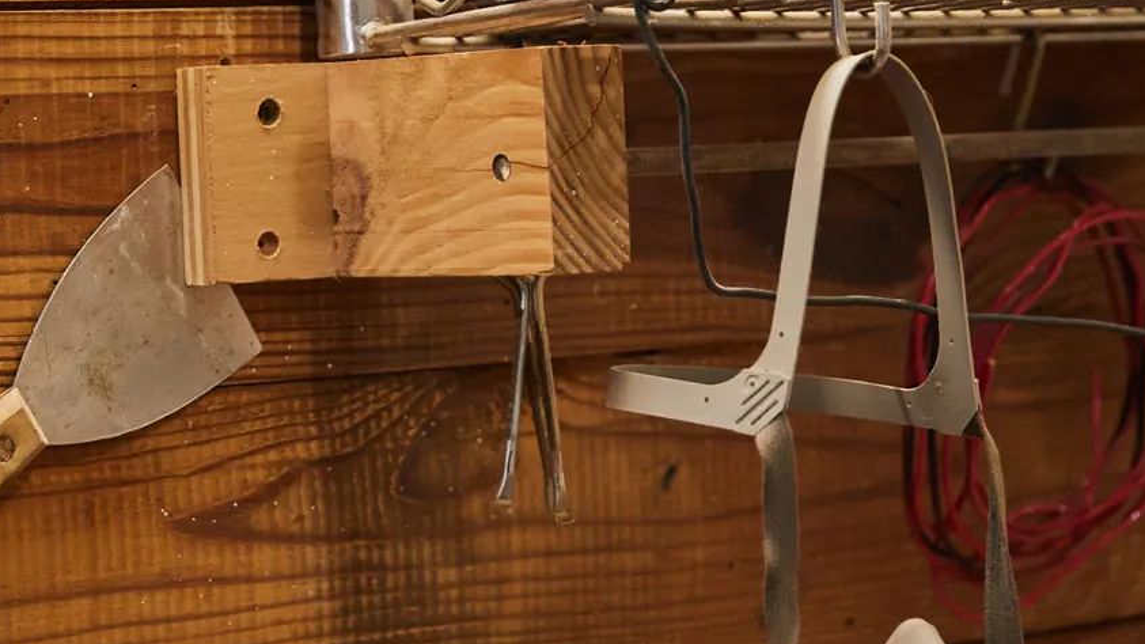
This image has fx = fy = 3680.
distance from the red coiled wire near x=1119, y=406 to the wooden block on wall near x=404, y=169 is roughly 38 centimeters
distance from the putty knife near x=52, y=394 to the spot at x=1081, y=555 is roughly 41 centimeters
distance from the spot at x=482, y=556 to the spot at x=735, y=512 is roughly 11 centimeters
